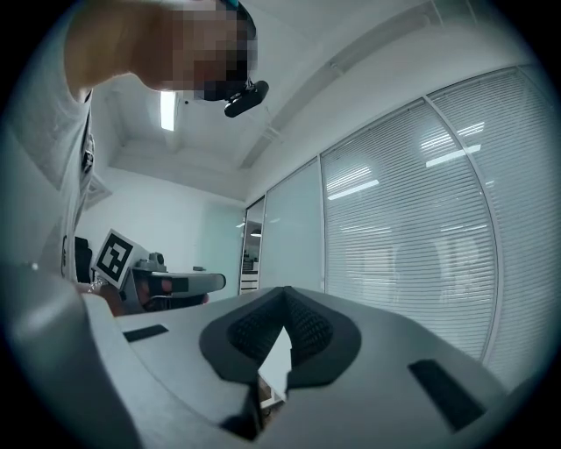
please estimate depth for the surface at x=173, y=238 Maybe 189.5 centimeters.
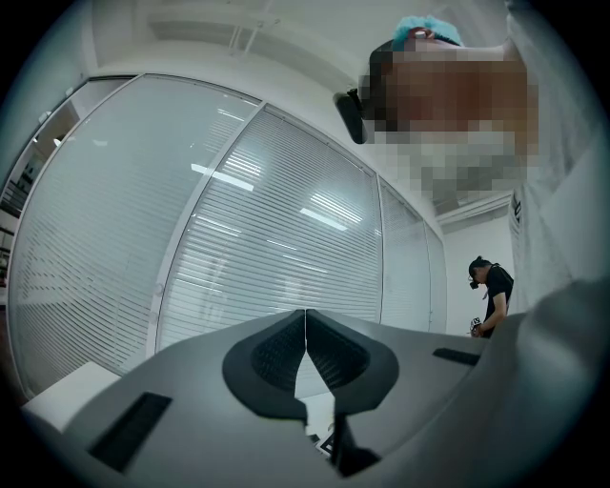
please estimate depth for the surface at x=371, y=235 Maybe 97.2 centimeters.
